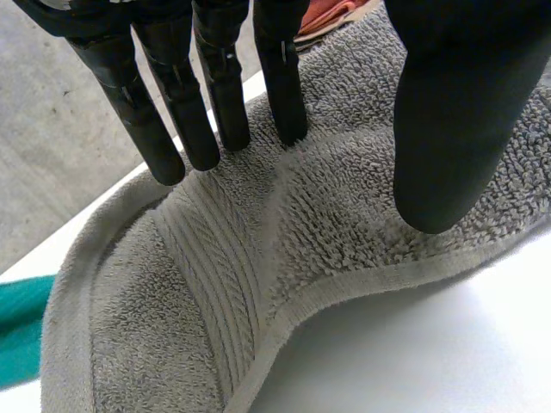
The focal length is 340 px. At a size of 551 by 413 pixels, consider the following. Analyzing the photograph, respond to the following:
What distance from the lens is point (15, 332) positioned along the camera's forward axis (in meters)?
0.228

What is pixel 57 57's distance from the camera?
22.10 inches

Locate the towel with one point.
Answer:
[216,284]

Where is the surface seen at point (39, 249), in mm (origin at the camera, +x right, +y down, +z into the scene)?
(-348, 59, 491)

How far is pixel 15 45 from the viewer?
51.9 centimetres

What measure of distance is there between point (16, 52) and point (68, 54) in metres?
0.074

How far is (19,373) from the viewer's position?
201 millimetres

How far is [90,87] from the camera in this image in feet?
1.965

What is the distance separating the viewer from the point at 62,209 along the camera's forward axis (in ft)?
1.816

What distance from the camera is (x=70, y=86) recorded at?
574mm

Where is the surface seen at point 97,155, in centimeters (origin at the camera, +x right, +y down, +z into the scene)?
(-32.0, -9.7, 60.2)

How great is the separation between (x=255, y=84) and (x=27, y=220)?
49.8 cm

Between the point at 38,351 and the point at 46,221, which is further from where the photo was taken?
the point at 46,221

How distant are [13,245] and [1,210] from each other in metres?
0.055

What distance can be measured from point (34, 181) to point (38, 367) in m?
0.428

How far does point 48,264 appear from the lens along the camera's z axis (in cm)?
39.4

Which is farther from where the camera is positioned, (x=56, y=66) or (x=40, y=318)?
(x=56, y=66)

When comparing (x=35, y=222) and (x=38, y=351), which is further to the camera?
(x=35, y=222)
